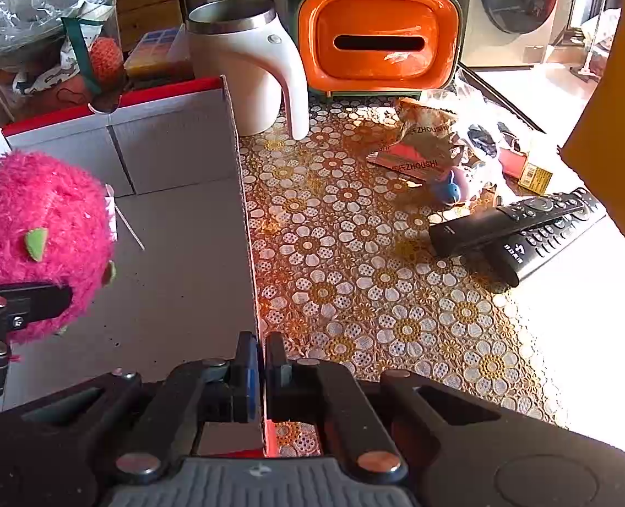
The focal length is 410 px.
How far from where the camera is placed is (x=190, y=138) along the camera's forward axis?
32.1 cm

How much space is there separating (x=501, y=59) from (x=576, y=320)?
177.8cm

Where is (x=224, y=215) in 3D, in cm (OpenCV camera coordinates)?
(-7.2, -3.1, 33.6)

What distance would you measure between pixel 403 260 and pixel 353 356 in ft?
0.293

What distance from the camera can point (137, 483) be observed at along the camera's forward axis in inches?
1.90

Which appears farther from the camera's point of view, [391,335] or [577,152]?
[577,152]

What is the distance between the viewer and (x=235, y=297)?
0.942 ft

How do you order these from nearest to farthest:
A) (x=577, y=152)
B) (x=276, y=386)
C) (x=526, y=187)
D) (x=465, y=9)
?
(x=276, y=386) → (x=526, y=187) → (x=577, y=152) → (x=465, y=9)

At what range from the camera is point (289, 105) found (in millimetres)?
357

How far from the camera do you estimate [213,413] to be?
3.45 inches

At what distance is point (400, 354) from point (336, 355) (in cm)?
4.3

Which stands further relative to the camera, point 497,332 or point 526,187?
point 526,187

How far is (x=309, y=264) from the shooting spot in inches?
12.24

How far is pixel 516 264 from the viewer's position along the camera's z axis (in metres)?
0.290

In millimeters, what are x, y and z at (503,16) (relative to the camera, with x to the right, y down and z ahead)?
(867, -1008, 1442)

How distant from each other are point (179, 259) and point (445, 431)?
0.276 meters

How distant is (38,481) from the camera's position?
0.139 feet

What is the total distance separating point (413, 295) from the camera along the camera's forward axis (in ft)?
0.963

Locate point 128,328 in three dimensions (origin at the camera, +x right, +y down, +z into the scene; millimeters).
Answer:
(-130, 55, 269)

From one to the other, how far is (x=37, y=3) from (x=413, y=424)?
537 mm

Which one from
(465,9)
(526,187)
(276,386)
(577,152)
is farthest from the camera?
(465,9)

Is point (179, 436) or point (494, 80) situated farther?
point (494, 80)

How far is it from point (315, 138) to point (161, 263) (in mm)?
203
